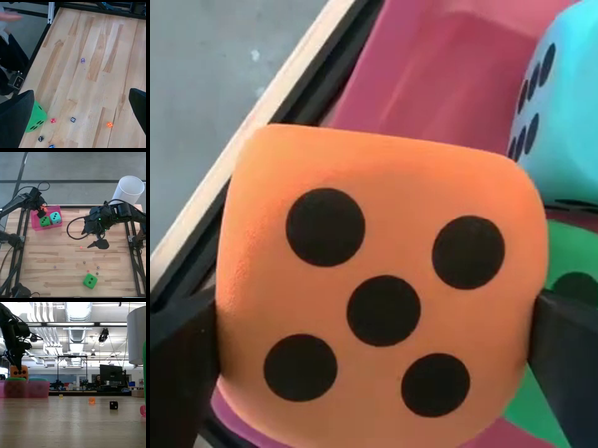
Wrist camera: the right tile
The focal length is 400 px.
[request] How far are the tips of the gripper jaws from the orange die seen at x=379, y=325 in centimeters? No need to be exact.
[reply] 2
